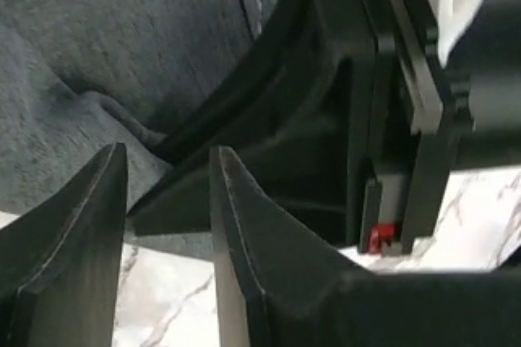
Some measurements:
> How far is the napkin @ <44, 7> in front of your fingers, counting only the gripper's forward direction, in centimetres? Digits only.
8.4
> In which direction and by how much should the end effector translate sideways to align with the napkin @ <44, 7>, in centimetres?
4.7 left
